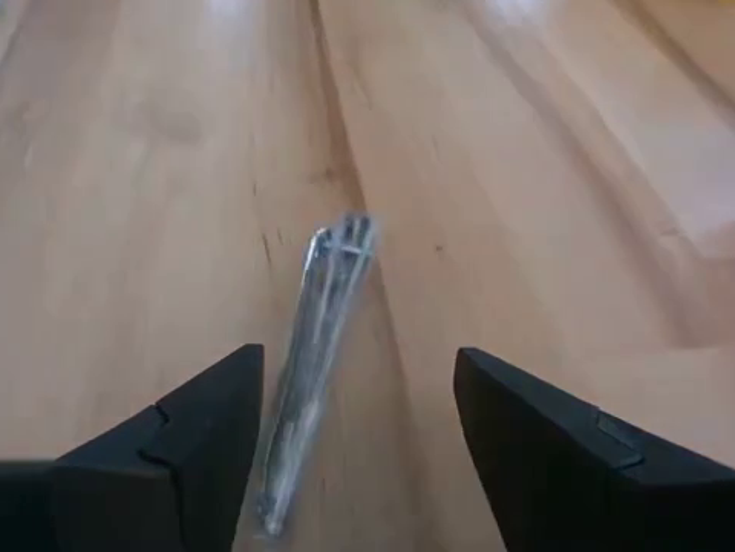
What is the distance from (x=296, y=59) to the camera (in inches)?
7.93

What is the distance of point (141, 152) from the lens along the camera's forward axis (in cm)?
16.4

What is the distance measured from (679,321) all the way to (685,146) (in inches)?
3.00

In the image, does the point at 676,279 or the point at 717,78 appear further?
the point at 717,78

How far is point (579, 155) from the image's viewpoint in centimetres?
17.4

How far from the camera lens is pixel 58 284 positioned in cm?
13.0

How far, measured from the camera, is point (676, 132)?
0.605 feet

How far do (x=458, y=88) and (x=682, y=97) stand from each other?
0.08m

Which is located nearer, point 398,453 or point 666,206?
point 398,453

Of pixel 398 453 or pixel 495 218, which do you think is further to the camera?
pixel 495 218

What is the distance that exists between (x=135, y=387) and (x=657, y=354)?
12.9 centimetres

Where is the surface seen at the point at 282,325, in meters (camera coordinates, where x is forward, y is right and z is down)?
(0.128, -0.022, 0.013)

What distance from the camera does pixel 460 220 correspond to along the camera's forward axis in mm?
153

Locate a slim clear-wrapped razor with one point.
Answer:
(314,361)

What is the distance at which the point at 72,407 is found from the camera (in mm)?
111

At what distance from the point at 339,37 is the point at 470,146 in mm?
84

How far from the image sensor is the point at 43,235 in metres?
0.14

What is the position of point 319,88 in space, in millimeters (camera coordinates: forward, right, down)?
(190, -19, -72)
